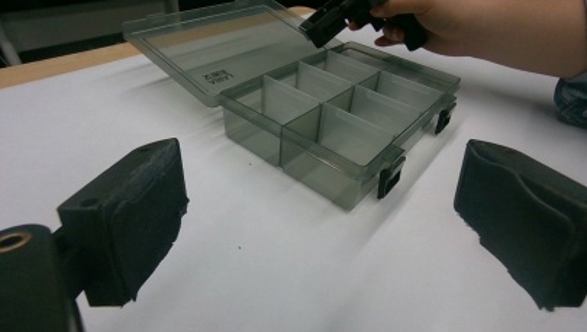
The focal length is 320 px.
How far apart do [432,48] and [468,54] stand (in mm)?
40

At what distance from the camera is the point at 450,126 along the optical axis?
1.040 feet

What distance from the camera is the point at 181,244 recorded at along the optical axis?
18.5 cm

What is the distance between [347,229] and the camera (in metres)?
0.203

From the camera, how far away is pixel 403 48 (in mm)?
485

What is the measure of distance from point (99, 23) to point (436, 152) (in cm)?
166.3

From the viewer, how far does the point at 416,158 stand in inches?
10.63

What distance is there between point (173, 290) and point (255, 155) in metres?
0.121

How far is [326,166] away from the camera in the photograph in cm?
20.6

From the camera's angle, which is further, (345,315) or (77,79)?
(77,79)

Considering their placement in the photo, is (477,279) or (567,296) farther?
(477,279)

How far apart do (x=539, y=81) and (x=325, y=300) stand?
18.63 inches

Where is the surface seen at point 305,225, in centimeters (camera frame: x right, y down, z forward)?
(0.8, 3.8, 20.4)

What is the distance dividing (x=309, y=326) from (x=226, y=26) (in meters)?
0.332

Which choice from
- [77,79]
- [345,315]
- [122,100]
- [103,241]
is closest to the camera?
[103,241]

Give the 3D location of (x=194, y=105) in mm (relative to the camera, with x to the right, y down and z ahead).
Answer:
(-96, -59, 308)

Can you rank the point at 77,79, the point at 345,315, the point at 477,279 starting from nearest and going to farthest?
the point at 345,315 → the point at 477,279 → the point at 77,79

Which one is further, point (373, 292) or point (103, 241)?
point (373, 292)

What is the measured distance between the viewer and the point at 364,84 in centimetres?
29.0

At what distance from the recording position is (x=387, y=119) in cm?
26.7

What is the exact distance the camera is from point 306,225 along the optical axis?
20.4 cm

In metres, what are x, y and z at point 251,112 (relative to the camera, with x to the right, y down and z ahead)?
(-0.030, -0.038, 0.227)

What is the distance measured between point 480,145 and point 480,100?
1.116 feet
